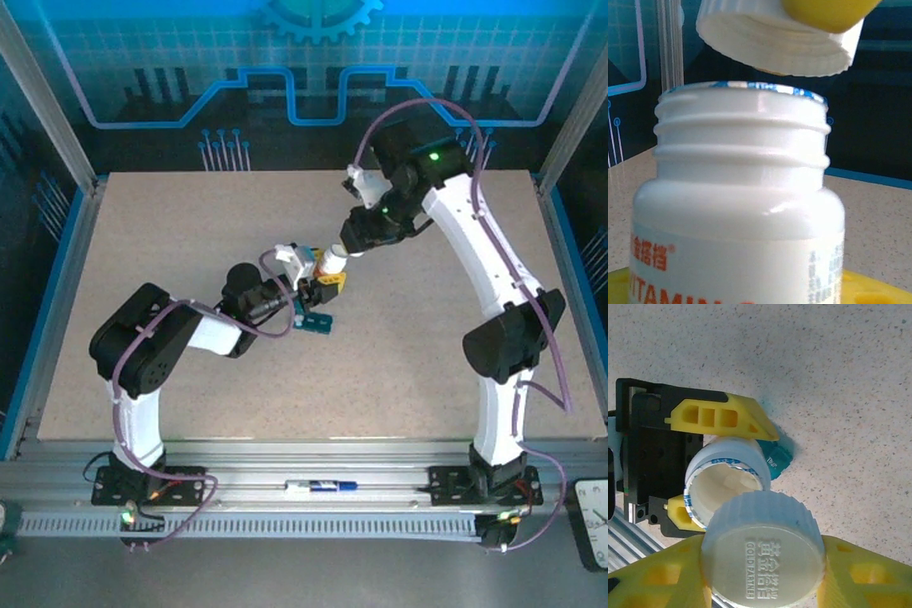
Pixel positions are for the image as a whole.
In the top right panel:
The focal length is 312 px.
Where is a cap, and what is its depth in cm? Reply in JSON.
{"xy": [775, 31], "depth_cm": 7.3}
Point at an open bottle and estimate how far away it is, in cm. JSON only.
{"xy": [739, 254], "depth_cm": 4.7}
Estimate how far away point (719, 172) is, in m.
0.050
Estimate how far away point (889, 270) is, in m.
0.349
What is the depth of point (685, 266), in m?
0.048
